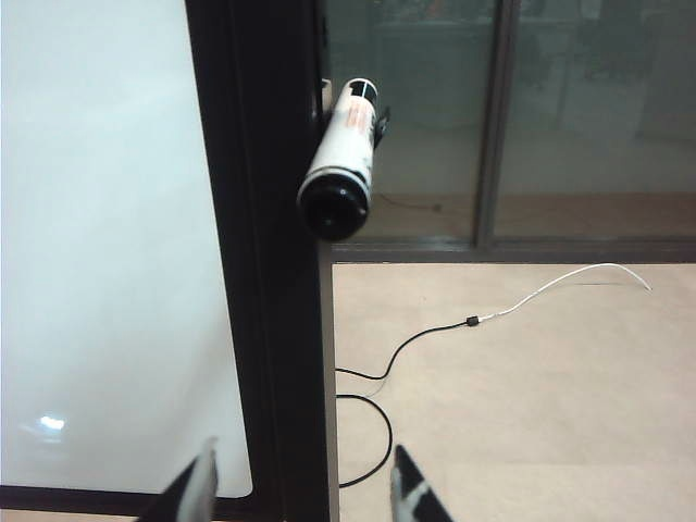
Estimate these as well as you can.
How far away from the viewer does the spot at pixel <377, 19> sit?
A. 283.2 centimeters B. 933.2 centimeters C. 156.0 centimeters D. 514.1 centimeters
C. 156.0 centimeters
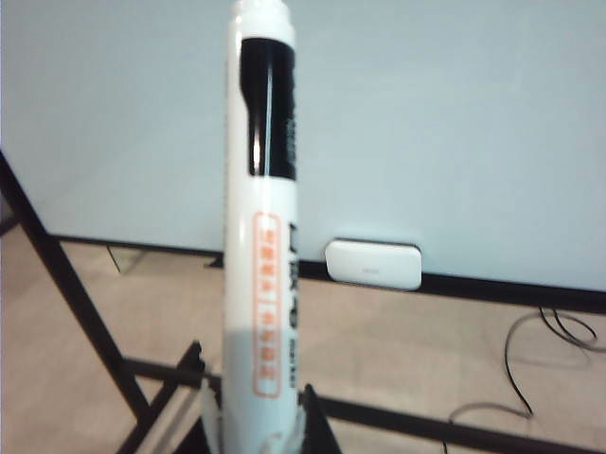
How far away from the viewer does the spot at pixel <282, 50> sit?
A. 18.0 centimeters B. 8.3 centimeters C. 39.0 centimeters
B. 8.3 centimeters
